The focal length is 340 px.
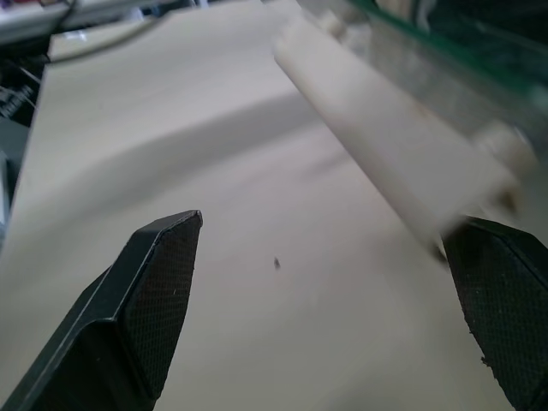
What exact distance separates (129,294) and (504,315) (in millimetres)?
76

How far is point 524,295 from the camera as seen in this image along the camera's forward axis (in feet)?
0.22

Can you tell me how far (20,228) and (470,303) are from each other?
34.0 centimetres

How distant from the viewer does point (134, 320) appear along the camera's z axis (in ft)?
0.20

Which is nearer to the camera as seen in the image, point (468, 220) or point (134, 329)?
point (134, 329)

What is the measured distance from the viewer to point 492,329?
0.07m

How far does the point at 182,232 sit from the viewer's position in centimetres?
8.7

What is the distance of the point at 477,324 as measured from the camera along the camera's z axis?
8.0 cm

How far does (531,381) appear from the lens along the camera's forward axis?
0.07 meters

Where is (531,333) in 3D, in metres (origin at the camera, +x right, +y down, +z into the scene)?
(0.051, 0.025, 0.064)

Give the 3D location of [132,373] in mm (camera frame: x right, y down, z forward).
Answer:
(-26, 32, 64)

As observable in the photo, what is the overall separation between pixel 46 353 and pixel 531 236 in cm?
9.7

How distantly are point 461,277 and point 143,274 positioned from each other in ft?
0.25

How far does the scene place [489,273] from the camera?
7.6 cm

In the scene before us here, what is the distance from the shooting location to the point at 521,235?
7.4cm

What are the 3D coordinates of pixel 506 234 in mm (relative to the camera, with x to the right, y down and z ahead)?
(53, 7, 75)

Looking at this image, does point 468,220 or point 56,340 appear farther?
point 468,220

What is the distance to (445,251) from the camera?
90 mm
